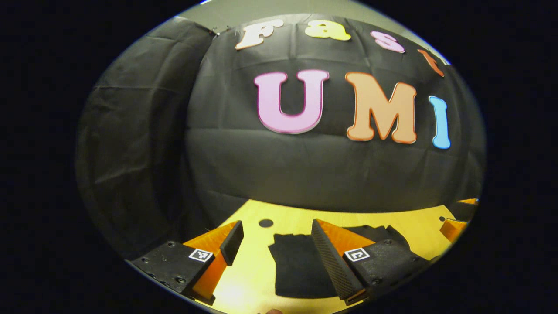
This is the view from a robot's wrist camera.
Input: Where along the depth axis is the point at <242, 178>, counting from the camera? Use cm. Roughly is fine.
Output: approx. 60 cm
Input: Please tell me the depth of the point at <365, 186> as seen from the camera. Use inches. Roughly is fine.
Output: approx. 18 in
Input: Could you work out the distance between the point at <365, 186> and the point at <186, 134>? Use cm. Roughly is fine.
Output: approx. 92 cm
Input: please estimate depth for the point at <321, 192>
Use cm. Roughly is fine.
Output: approx. 52 cm
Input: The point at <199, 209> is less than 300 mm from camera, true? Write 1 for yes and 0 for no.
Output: 0
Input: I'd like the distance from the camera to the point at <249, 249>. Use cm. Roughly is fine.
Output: approx. 31 cm
